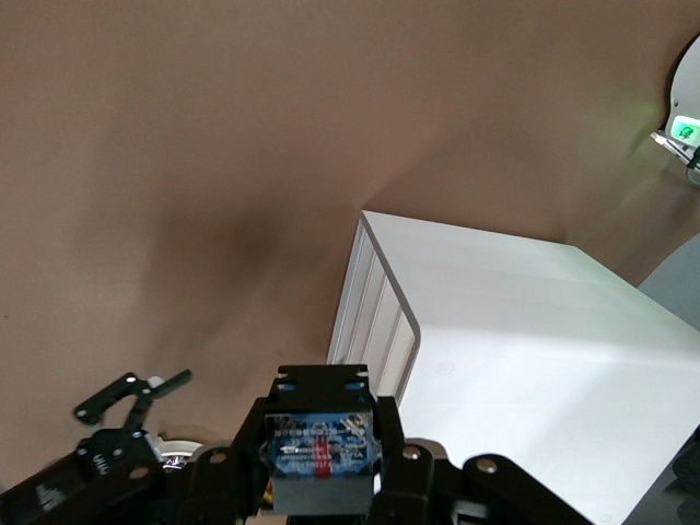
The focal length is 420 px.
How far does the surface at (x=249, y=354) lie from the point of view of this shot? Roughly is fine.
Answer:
0.67 m
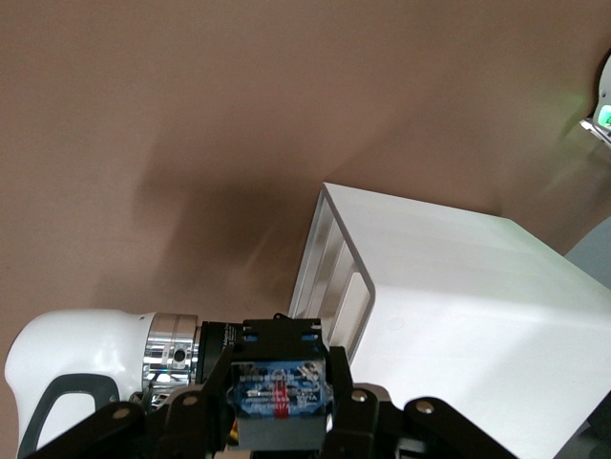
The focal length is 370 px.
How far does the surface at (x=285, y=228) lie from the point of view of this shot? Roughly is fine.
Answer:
0.61 m
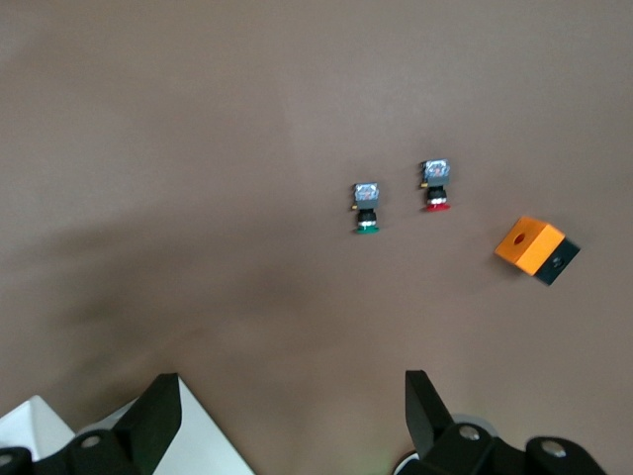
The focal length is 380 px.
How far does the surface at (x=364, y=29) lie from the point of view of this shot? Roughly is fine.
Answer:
0.56 m
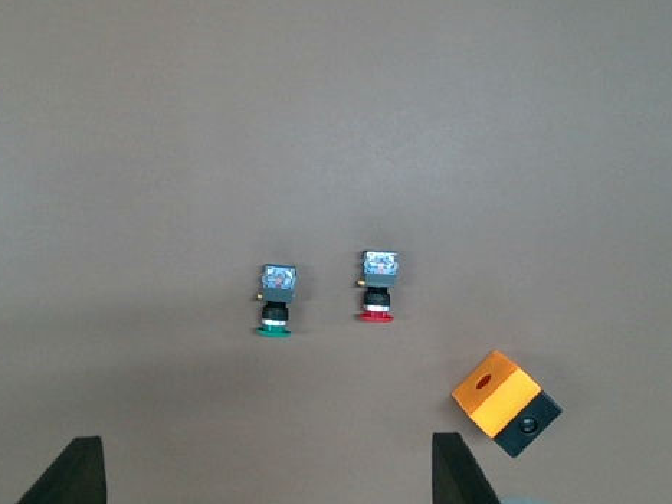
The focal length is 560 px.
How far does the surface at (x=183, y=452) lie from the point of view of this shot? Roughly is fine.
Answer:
0.63 m
